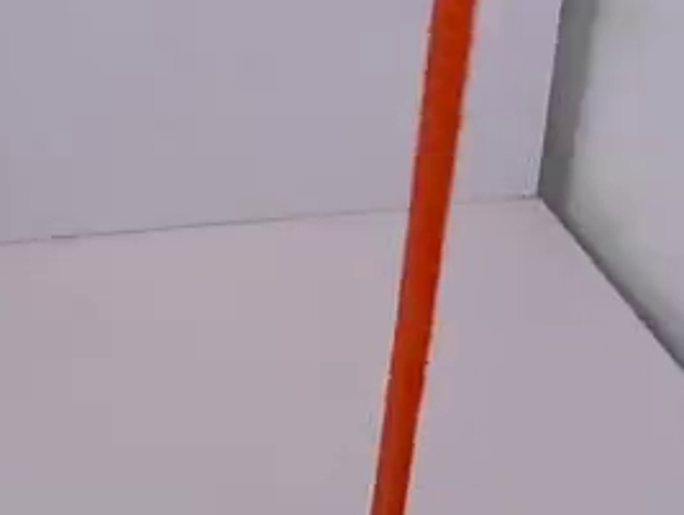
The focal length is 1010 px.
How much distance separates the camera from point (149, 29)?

78.4 cm

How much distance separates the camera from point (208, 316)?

76.6 cm

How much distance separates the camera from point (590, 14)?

87.7 cm

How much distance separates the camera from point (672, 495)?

63.7 cm

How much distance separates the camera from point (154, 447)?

63.8 cm

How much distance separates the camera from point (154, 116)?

82.2 cm

